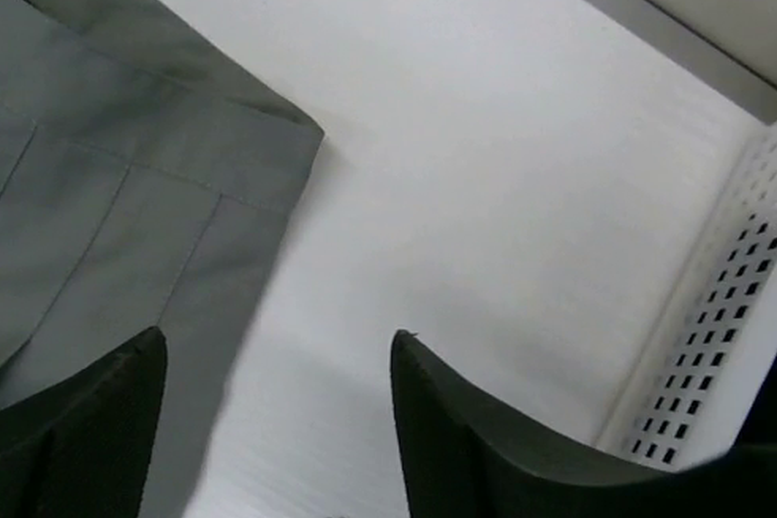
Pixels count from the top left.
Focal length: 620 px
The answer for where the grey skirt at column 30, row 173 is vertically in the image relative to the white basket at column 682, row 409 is up.
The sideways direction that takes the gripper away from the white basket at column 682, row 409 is left.
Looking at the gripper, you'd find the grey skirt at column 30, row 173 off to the left in this shot.
